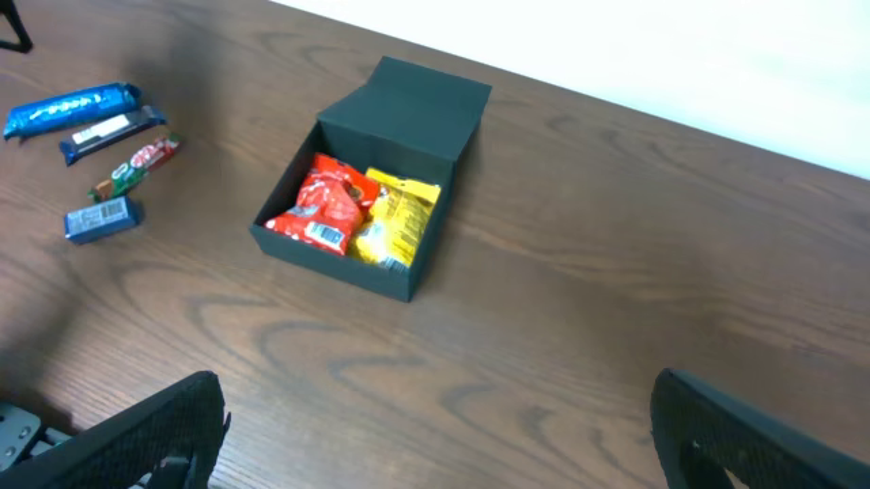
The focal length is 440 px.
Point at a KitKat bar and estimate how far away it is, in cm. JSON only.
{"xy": [158, 151], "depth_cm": 63.0}
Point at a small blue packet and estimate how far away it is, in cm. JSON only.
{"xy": [106, 218], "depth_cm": 56.2}
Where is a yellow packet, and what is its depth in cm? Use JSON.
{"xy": [385, 243], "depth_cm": 54.6}
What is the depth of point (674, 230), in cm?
64.1
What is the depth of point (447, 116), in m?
0.681
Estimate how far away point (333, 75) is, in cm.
74.5
